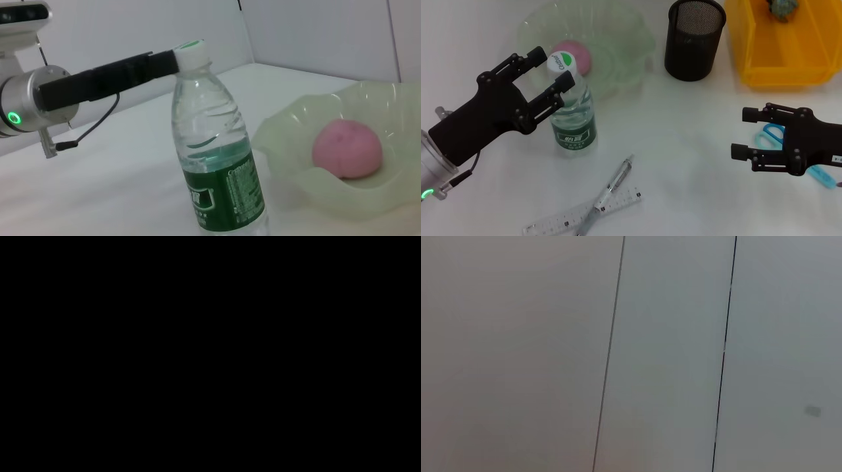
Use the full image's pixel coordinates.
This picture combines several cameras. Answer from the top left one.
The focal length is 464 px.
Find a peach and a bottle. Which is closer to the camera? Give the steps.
Peach: at (346, 149), depth ≈ 44.2 cm
Bottle: at (221, 173), depth ≈ 36.0 cm
Compare the depths: 36.0 < 44.2
Answer: bottle
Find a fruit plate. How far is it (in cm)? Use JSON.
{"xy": [293, 142], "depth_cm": 49.8}
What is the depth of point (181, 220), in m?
0.47
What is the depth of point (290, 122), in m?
0.52
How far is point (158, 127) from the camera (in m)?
0.76
